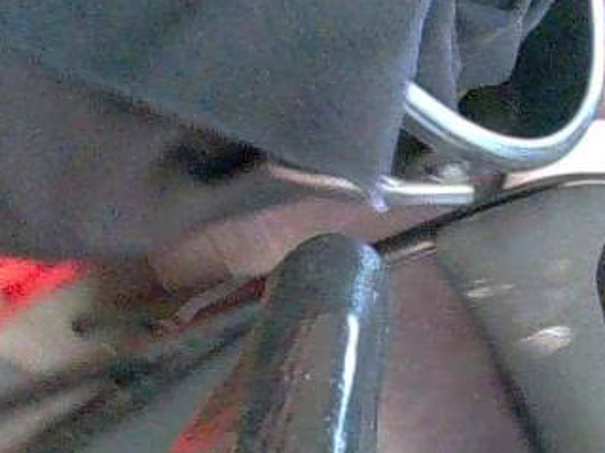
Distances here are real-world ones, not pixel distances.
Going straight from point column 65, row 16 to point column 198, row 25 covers 2 centimeters.
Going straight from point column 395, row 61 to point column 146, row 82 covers 5 centimeters.
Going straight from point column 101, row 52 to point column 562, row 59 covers 27 centimeters.
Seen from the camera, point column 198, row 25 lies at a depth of 14 centimeters.
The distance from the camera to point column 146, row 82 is 14 centimeters.
